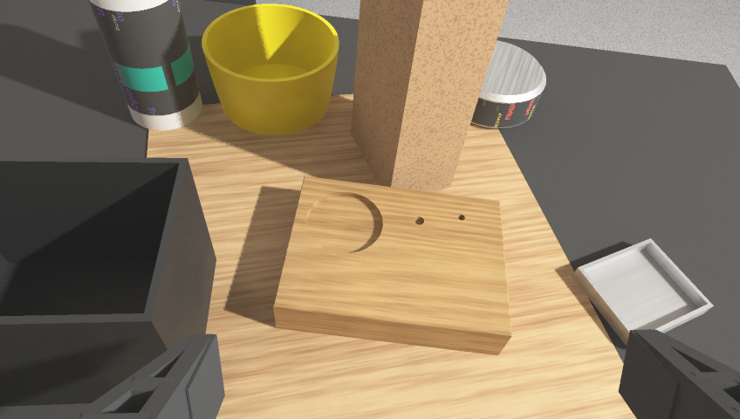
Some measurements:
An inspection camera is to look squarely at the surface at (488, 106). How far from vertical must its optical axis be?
90°

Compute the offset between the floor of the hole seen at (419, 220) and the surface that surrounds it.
0.4 cm

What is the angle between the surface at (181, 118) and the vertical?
0°

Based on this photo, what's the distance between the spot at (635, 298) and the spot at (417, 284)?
15.1 cm

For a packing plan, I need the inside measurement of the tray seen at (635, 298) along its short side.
5.1 cm

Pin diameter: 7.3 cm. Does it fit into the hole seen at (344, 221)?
no

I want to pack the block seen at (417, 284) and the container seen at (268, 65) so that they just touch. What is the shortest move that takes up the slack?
6.6 cm

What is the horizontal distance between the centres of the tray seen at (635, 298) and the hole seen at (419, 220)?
15.1 cm

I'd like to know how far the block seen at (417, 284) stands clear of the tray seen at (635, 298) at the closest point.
5.4 cm

